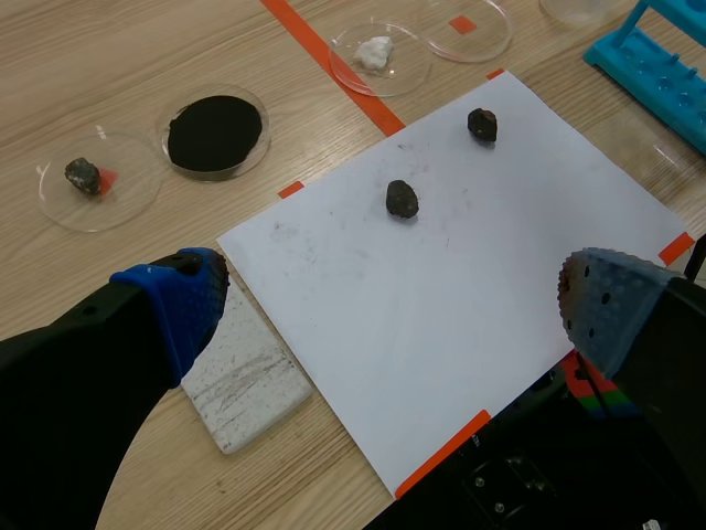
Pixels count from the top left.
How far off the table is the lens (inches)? 11.2
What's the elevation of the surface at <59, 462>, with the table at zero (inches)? 8.3
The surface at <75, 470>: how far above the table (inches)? 8.1
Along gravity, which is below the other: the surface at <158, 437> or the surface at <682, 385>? surface at <158, 437>
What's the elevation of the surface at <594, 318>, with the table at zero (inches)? 7.6
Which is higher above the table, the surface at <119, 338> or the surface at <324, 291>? surface at <119, 338>
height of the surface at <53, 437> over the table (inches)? 8.4
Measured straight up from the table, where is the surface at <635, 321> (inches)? 8.1
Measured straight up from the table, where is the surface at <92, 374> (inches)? 8.3
